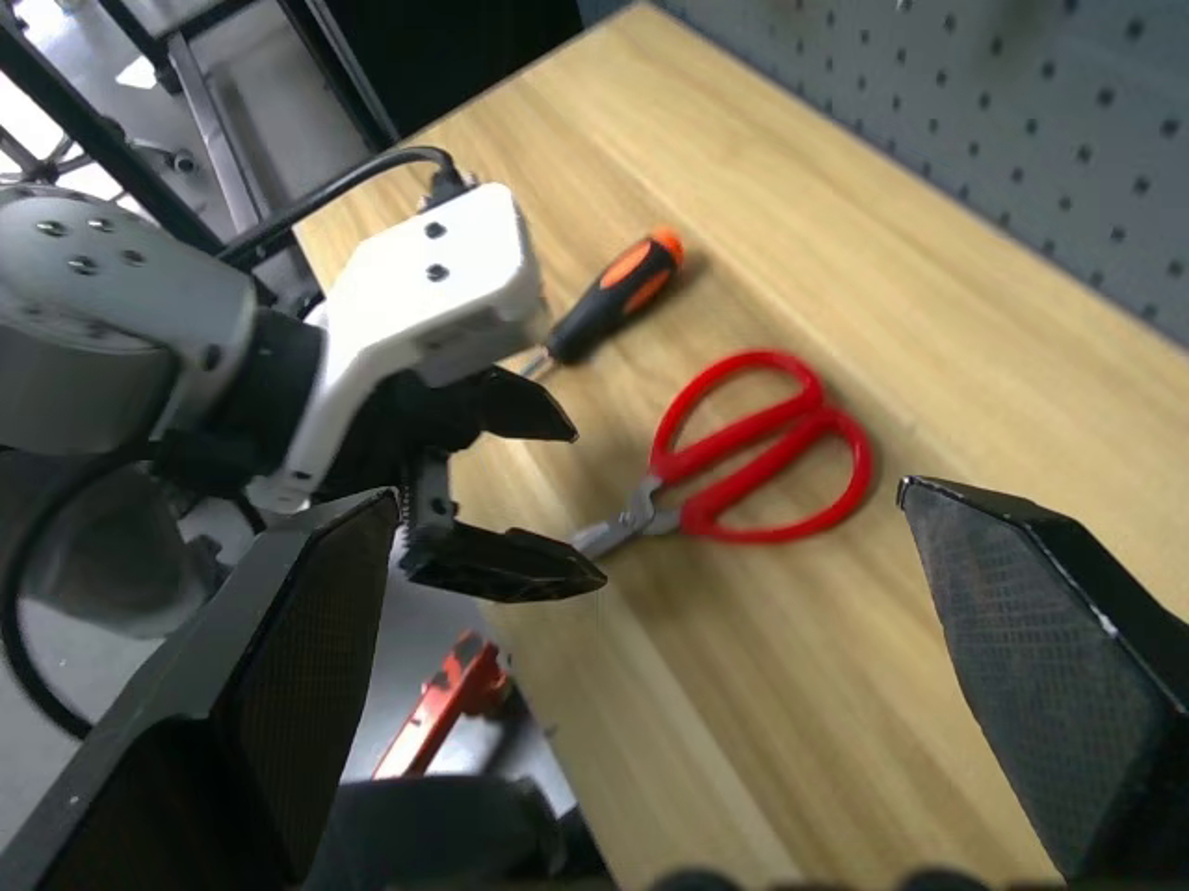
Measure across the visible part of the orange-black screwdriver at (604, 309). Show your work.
Real span ≈ 2.4 cm
Edge pixels: (587, 290), (620, 326)
Apparent span = √((620 - 587)² + (326 - 290)²) = 49 px
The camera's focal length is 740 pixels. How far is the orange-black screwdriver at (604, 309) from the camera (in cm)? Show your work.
Distance from the camera = focal length · real span / apparent span = 740 · 2.4 / 49 = 36.2 cm
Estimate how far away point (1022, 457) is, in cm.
28.1
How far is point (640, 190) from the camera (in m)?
0.416
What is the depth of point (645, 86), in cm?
46.7
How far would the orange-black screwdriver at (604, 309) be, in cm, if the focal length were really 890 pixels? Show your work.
Distance from the camera = focal length · real span / apparent span = 890 · 2.4 / 49 = 43.6 cm
